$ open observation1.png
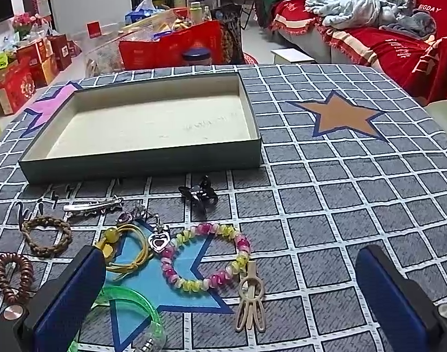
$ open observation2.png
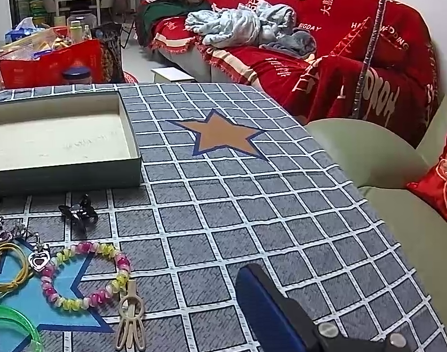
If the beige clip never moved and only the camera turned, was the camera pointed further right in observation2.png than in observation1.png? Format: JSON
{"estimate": "yes"}
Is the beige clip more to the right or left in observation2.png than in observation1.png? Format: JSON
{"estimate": "left"}
